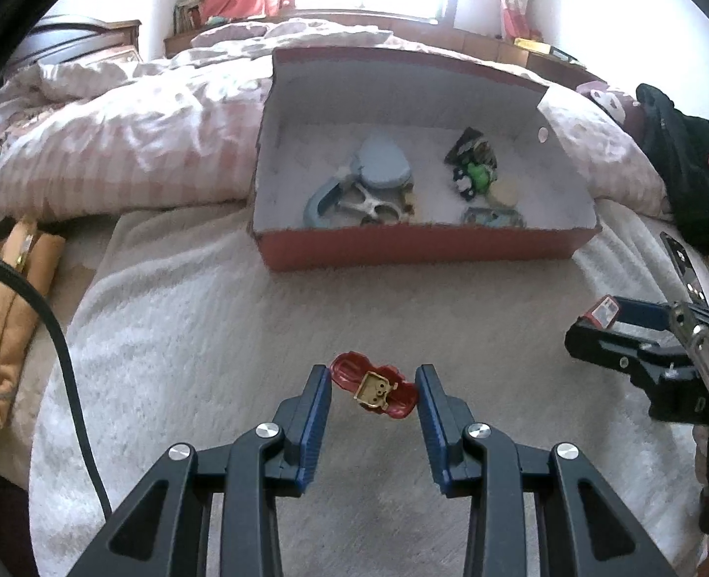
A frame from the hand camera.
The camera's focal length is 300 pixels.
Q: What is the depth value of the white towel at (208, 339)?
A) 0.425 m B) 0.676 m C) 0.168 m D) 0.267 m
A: C
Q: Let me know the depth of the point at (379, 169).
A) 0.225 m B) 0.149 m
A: A
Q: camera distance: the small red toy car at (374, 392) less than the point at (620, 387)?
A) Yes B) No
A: A
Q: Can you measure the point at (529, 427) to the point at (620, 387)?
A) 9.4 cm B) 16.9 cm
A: A
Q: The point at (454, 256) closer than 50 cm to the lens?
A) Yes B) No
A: A
